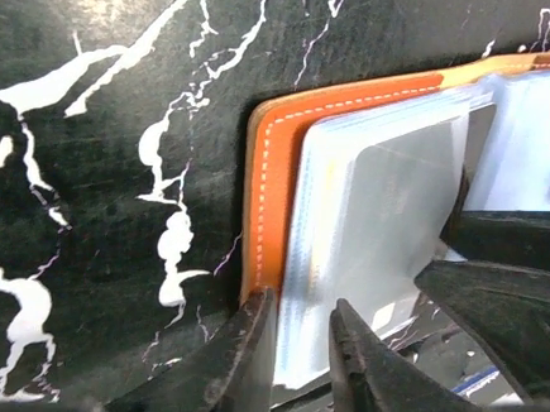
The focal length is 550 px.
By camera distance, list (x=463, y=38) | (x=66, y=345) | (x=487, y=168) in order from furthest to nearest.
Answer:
1. (x=487, y=168)
2. (x=463, y=38)
3. (x=66, y=345)

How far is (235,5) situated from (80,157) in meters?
0.040

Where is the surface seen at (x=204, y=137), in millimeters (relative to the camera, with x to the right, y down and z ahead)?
(-15, -14, 116)

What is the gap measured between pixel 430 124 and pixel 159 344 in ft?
0.301

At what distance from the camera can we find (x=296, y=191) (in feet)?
0.439

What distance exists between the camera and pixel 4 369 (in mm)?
119

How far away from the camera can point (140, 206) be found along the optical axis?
11.7 centimetres

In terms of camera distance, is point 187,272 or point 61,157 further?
point 187,272

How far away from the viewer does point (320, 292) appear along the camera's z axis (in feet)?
0.507

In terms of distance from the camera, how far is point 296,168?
13.1 centimetres

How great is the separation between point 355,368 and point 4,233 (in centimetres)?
6.8

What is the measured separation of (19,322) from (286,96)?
0.074 metres

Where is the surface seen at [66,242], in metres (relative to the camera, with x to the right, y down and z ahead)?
(-0.041, 0.007, 0.111)

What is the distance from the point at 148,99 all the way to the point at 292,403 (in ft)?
0.512

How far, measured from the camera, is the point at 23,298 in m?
0.112

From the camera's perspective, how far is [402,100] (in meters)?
0.141

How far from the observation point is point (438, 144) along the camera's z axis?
0.150 m

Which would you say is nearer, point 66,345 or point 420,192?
point 66,345

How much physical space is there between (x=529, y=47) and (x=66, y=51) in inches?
5.50

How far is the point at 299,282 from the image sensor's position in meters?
0.149

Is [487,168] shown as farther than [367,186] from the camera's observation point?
Yes

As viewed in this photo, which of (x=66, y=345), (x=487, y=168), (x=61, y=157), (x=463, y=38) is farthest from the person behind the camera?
(x=487, y=168)

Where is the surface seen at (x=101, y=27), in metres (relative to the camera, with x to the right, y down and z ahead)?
(-0.028, -0.029, 0.092)
